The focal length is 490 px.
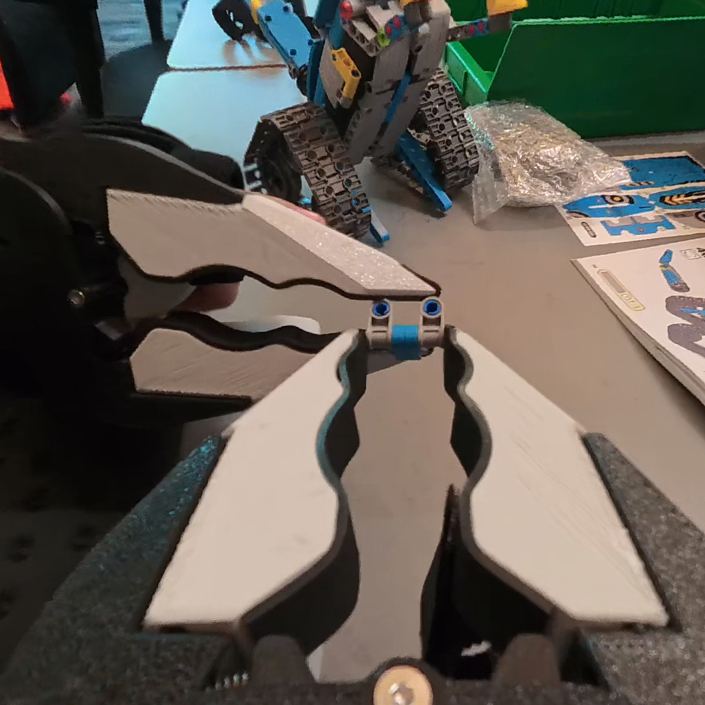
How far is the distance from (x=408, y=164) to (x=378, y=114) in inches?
2.59

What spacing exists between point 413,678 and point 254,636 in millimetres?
23

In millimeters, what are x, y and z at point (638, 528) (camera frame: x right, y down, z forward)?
(44, 27, 68)

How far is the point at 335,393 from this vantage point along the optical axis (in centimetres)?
10.6

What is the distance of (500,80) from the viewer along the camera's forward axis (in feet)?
1.413

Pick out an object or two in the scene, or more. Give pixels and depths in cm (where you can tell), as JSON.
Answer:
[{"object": "crumpled clear plastic bag", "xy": [532, 155]}, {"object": "grey table", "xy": [532, 325], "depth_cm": 30.7}, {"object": "sticker sheet", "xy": [658, 205], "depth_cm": 39.7}, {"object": "green bin", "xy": [608, 48], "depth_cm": 41.5}]

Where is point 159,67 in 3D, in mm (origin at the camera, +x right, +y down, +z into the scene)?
(-441, -669, 1282)

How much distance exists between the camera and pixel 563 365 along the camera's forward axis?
0.926ft

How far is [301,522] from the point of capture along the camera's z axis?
0.076 meters

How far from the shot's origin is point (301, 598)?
6.6 cm

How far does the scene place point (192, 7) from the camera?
0.813 m

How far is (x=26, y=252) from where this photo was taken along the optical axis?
0.538 feet

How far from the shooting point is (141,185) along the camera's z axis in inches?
6.10
